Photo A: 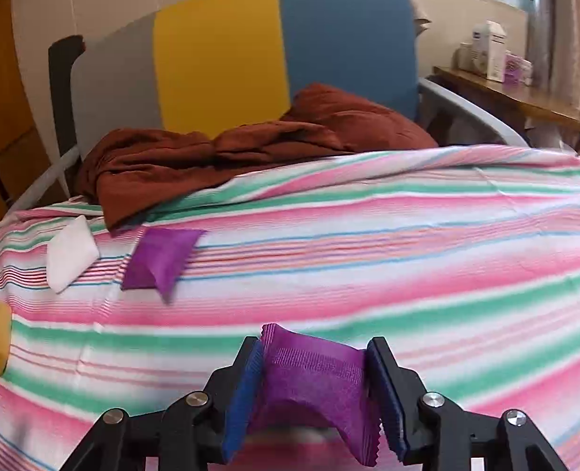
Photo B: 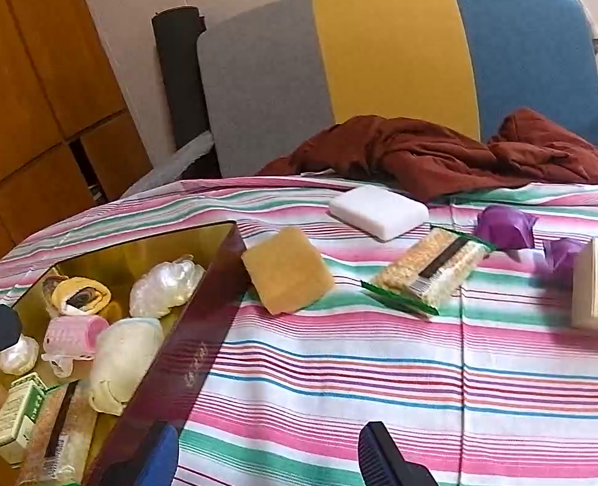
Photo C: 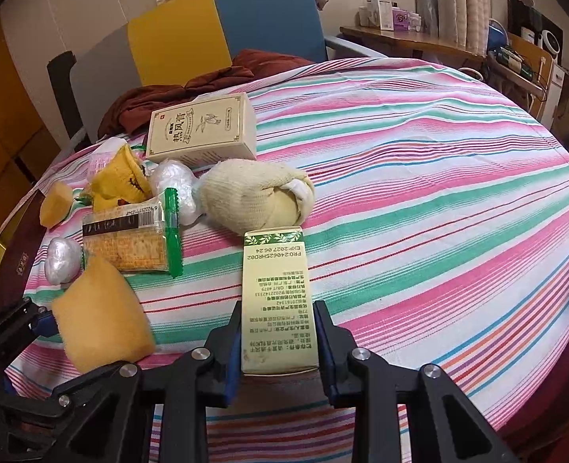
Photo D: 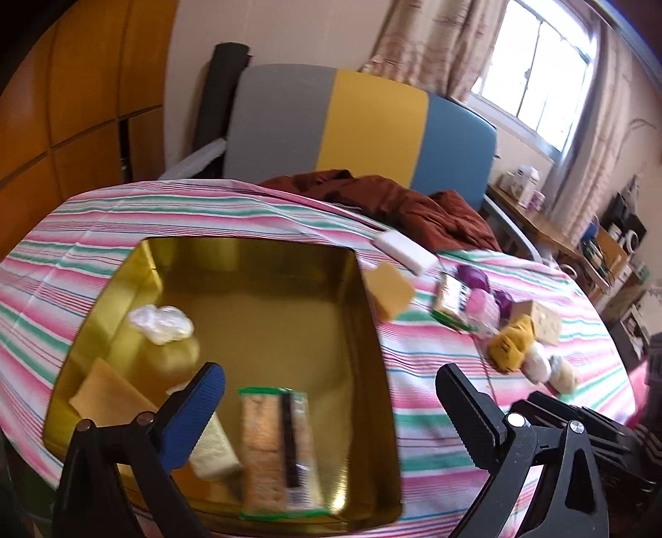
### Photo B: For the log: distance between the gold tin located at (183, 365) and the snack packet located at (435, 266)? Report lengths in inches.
7.4

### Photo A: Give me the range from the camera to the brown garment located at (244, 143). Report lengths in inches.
10.8

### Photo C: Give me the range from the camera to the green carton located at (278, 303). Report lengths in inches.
4.0

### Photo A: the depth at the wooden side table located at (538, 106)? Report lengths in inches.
19.9

